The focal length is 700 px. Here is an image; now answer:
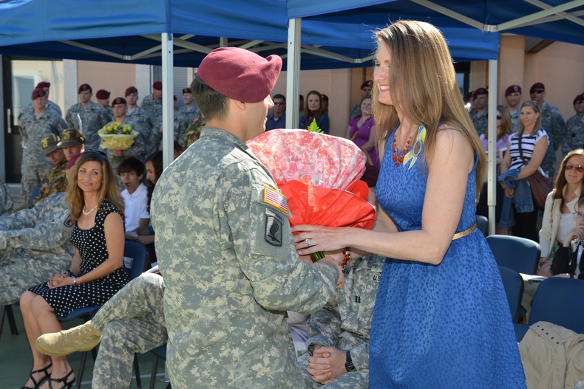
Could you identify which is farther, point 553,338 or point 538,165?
point 538,165

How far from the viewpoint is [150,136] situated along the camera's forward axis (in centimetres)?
993

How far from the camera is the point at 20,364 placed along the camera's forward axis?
4.94 metres

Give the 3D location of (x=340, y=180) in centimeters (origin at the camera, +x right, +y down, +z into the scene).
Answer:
(15, -4, 220)

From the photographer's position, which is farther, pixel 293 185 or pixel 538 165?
pixel 538 165

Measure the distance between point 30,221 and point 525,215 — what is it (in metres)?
4.34

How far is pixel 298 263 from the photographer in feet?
5.97

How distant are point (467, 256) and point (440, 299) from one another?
0.15 m

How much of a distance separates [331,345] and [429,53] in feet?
5.47

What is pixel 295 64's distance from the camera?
3.95m

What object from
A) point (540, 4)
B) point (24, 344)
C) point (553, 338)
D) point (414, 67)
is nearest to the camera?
point (414, 67)

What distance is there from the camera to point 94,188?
15.1 feet

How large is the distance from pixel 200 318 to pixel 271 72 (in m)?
0.69

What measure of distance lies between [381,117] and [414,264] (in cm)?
50

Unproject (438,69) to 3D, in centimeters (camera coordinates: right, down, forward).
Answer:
(41, -35, 197)

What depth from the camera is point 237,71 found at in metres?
1.84

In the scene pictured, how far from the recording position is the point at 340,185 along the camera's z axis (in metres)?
2.21

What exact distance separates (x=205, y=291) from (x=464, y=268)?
0.74 m

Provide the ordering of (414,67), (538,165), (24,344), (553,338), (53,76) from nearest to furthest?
1. (414,67)
2. (553,338)
3. (24,344)
4. (538,165)
5. (53,76)

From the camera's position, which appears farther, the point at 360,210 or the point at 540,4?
the point at 540,4

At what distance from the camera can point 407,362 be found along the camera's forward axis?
2019mm

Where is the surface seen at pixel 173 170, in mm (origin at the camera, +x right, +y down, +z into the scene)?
(-317, -63, 1875)

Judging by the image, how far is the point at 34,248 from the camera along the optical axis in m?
4.86
